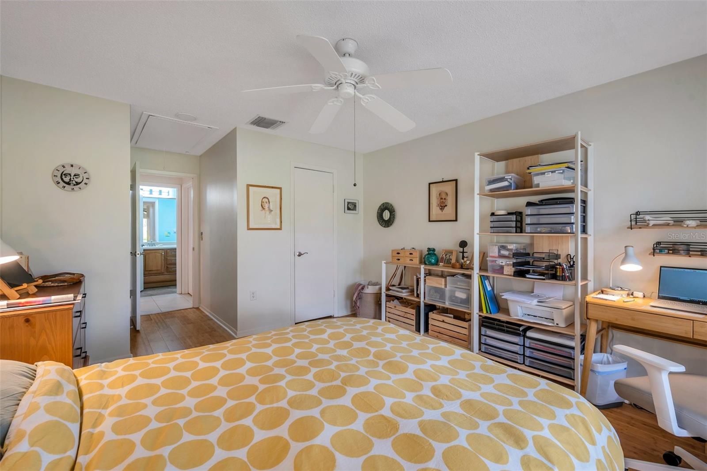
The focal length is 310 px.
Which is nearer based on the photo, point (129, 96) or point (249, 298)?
point (129, 96)

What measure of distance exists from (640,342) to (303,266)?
331 cm

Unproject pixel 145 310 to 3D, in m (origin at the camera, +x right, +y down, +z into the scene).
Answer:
(-3.18, 1.15, 4.76)

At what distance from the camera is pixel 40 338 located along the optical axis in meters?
1.65

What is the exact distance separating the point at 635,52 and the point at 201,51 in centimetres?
283

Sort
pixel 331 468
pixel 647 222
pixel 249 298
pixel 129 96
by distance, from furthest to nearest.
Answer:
1. pixel 249 298
2. pixel 129 96
3. pixel 647 222
4. pixel 331 468

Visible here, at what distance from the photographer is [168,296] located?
575 cm

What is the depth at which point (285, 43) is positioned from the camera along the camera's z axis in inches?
75.5

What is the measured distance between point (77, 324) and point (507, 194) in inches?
140

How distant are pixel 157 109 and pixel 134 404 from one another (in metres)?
2.78

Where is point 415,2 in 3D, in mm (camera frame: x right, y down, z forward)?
(317, -1197, 1603)

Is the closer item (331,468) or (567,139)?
(331,468)

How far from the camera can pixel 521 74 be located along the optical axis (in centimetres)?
231

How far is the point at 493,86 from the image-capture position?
2.49 metres

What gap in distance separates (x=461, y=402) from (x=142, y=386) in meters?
1.25

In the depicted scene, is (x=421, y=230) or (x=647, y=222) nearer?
(x=647, y=222)

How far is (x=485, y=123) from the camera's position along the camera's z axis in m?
3.22

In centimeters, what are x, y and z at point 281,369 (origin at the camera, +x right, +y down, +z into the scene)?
(-33, 60, 141)

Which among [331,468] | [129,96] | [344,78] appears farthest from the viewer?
[129,96]

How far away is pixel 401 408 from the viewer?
1128mm

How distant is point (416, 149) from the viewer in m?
3.93

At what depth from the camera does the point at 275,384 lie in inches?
50.3

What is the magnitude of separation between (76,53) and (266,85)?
1.20 meters
